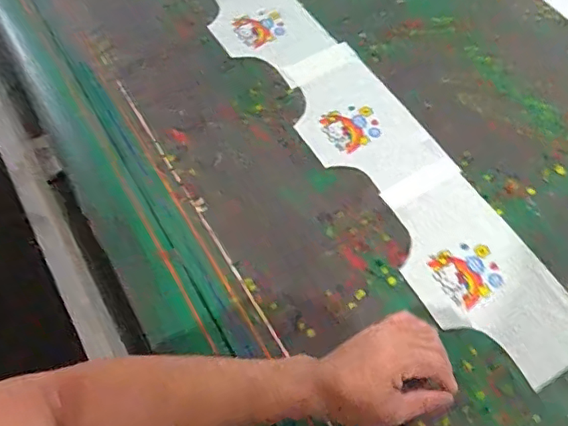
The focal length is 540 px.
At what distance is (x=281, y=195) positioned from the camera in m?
0.72

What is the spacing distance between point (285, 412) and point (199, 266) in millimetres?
247

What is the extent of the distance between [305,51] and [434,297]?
445 mm

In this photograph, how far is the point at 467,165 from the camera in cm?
70.0

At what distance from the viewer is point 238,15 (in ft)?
2.98

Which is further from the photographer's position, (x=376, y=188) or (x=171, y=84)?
(x=171, y=84)

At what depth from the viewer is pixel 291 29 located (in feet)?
2.88

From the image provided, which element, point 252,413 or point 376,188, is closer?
point 252,413

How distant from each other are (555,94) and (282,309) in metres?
0.49

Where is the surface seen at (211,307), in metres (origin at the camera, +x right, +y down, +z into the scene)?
(-0.079, 0.110, 0.653)

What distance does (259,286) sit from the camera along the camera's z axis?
652 millimetres

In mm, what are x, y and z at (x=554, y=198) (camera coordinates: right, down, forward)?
(354, -19, 650)

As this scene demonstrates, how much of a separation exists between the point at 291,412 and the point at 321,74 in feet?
1.69

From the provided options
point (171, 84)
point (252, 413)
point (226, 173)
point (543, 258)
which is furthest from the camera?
point (171, 84)

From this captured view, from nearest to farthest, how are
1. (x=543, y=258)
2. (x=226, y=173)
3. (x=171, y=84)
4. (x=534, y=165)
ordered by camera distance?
(x=543, y=258) < (x=534, y=165) < (x=226, y=173) < (x=171, y=84)

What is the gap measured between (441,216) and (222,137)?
0.33 metres

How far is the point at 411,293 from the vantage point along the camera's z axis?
61.6 cm

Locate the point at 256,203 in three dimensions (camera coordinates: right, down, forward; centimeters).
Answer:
(-3.1, -1.2, 72.7)

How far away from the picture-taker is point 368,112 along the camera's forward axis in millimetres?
769

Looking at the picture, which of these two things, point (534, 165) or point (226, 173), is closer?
point (534, 165)

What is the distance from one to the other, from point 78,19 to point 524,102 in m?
0.89

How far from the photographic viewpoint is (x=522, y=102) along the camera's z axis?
0.73 meters

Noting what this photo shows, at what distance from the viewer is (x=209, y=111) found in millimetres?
824
